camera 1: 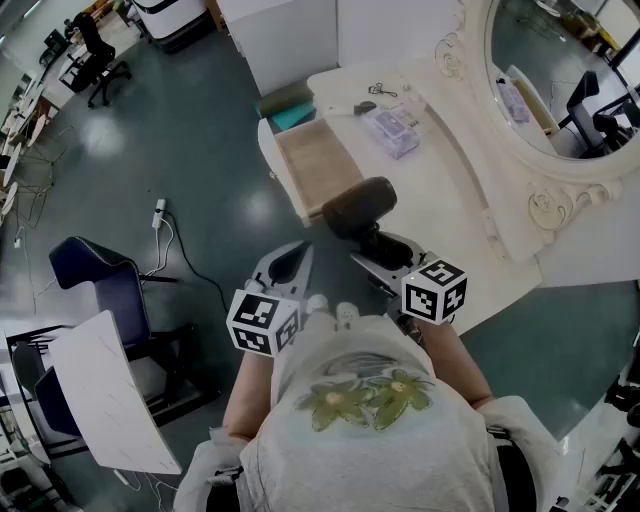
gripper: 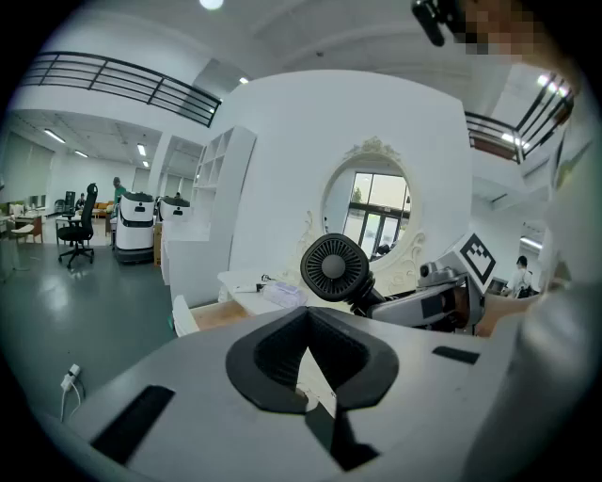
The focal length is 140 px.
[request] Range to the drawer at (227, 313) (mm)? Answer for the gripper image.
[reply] 543 millimetres
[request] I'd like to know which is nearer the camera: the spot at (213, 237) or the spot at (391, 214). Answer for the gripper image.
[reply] the spot at (391, 214)
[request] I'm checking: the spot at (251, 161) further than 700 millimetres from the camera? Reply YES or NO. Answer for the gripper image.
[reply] YES
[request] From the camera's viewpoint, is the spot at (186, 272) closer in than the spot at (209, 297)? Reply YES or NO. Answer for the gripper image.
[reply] YES
